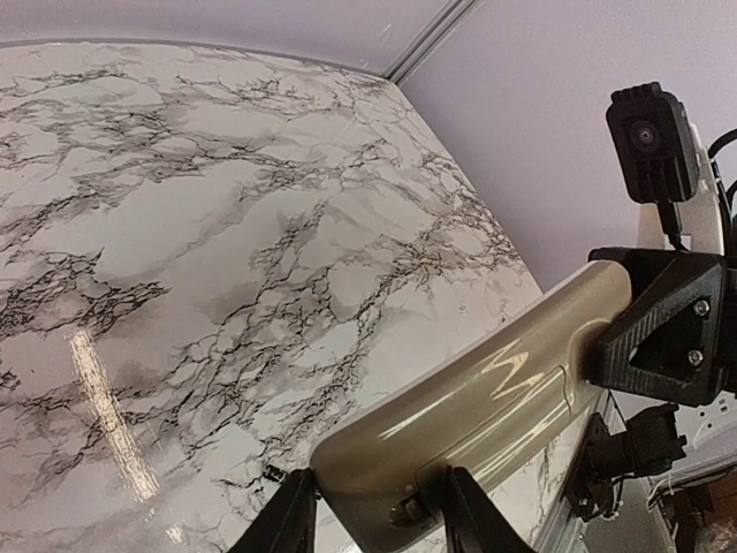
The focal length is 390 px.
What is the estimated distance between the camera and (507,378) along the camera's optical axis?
102mm

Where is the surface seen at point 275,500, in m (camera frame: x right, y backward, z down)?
(-0.022, -0.075, 0.047)

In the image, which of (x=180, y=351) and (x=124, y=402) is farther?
(x=180, y=351)

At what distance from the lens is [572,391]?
0.11 metres

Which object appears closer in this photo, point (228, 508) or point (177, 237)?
point (228, 508)

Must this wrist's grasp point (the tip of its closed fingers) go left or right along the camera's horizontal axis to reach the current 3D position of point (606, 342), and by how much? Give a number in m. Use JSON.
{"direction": "right", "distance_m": 0.073}

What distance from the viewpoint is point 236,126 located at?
1.212 ft

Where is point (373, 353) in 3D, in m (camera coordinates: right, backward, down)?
(-0.002, -0.336, 0.060)

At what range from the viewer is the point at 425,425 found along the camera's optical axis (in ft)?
0.31

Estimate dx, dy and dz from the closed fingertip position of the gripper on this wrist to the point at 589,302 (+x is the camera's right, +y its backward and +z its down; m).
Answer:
(0.069, -0.022, -0.047)

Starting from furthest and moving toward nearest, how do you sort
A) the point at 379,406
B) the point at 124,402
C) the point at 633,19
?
1. the point at 633,19
2. the point at 124,402
3. the point at 379,406

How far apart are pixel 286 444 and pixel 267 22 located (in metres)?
0.54

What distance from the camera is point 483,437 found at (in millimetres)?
98

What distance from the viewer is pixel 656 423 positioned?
38.6 centimetres

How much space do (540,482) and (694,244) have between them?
1.156 ft

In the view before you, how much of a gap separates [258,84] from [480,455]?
1.573ft

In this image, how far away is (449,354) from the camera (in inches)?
15.69

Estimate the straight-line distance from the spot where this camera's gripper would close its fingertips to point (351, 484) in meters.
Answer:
0.009

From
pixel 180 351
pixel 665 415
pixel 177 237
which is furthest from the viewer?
pixel 665 415

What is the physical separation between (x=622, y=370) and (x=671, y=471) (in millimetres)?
763

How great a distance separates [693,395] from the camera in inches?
4.79

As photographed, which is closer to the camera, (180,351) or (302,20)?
(180,351)

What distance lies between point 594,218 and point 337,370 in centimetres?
52.7

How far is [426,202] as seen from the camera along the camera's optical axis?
0.53 metres

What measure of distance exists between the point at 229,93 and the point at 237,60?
0.09 metres

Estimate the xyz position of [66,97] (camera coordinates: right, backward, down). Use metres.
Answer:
(-0.283, -0.249, -0.171)

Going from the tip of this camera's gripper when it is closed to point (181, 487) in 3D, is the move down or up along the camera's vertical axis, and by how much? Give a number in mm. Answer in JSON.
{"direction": "down", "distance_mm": 67}
